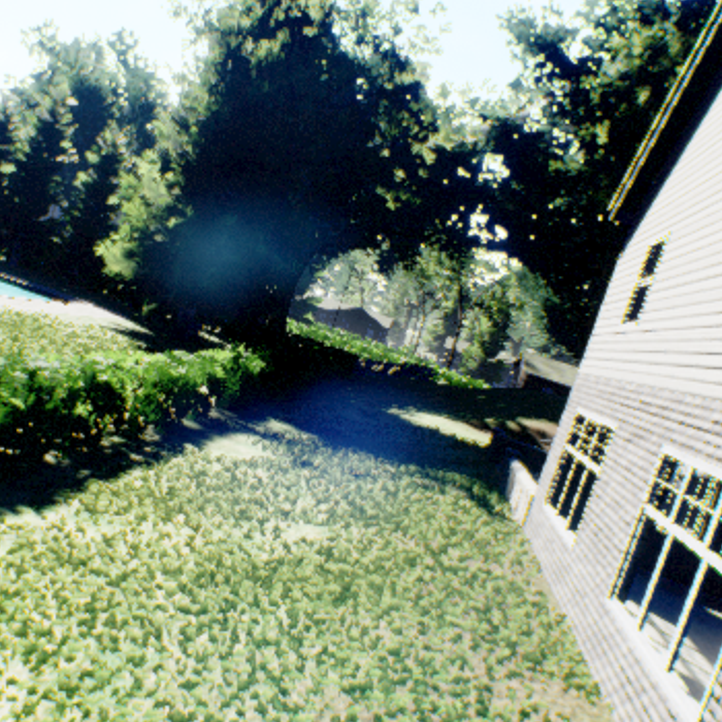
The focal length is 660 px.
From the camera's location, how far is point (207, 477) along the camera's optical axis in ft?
41.9

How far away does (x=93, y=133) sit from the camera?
63184 millimetres

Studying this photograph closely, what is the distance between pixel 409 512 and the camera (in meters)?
12.9

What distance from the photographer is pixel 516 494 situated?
16.4m

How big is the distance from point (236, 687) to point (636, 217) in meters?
12.1

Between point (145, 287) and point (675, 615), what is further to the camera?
point (145, 287)

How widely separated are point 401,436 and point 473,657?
60.5ft

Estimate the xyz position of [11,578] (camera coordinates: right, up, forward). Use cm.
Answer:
(-381, -236, 676)

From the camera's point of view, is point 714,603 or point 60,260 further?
point 60,260

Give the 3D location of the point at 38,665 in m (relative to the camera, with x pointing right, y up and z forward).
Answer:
(-2.79, -2.61, 5.41)

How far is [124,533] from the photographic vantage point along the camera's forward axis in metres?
8.80

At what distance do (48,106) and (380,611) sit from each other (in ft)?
162

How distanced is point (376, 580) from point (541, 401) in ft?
122

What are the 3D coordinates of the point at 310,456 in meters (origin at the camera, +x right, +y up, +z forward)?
(-1.39, -2.43, 16.88)

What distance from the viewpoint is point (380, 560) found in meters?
10.0

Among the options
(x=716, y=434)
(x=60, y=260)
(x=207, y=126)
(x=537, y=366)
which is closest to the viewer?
(x=716, y=434)

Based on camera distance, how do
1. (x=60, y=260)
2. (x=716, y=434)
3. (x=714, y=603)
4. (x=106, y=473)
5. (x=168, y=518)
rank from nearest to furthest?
(x=716, y=434) < (x=168, y=518) < (x=106, y=473) < (x=714, y=603) < (x=60, y=260)

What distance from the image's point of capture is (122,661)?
581 centimetres

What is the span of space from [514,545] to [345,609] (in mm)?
5741

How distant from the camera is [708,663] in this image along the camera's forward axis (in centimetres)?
1044

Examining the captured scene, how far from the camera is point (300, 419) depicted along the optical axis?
2420cm

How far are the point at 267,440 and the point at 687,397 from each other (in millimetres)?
12288

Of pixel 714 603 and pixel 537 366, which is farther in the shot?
pixel 537 366
